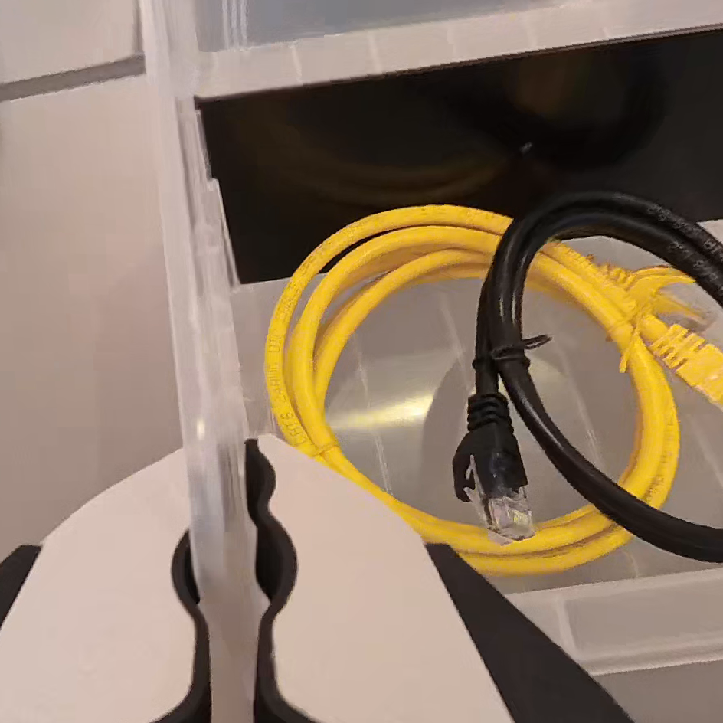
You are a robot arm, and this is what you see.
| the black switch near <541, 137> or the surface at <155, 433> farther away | surface at <155, 433> |
